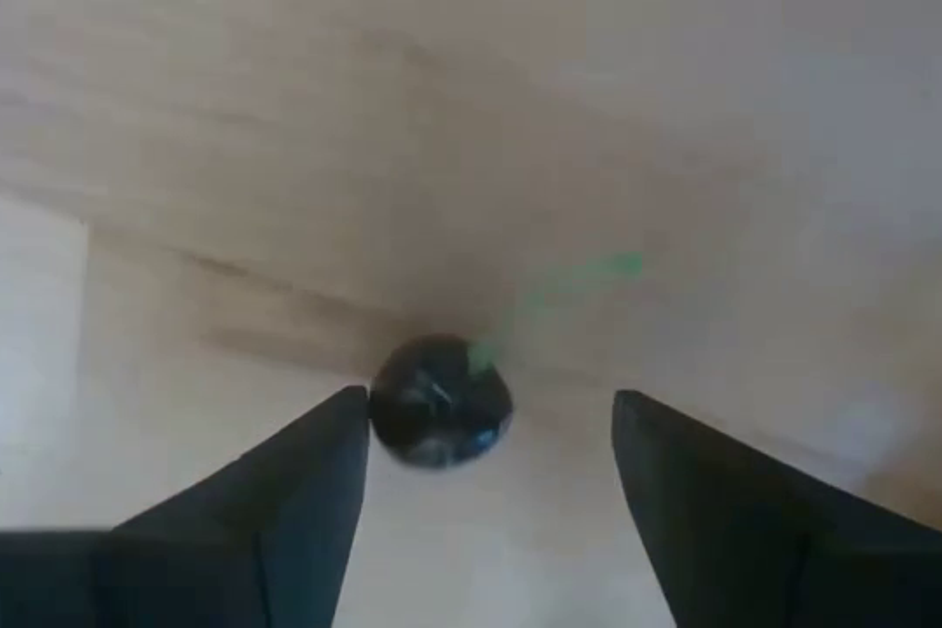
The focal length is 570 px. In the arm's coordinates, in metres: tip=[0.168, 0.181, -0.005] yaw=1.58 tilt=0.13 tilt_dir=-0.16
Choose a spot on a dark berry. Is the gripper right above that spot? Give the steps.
Dark berry: pixel (438, 405)
Going straight down, the gripper lands at: (500, 408)
Offset right in the picture ≈ -0.012 m
Offset up in the picture ≈ 0.007 m
Picture right, in the arm's axes = (cos(yaw), sin(yaw)) = (cos(1.58), sin(1.58)) = (-0.009, 1.000)
Picture up, in the arm's axes = (-sin(yaw), cos(yaw)) = (-1.000, -0.009)
Move = offset right * picture right + offset up * picture up = -0.012 * (-0.009, 1.000) + 0.007 * (-1.000, -0.009) = (-0.007, -0.012) m
Goal = tip + move = (0.168, 0.181) + (-0.007, -0.012) = (0.161, 0.169) m
Distance to move = sqrt((-0.007)^2 + (-0.012)^2) = 0.014 m
Lined up (within 0.02 m)? 0.014 < 0.02, so yes
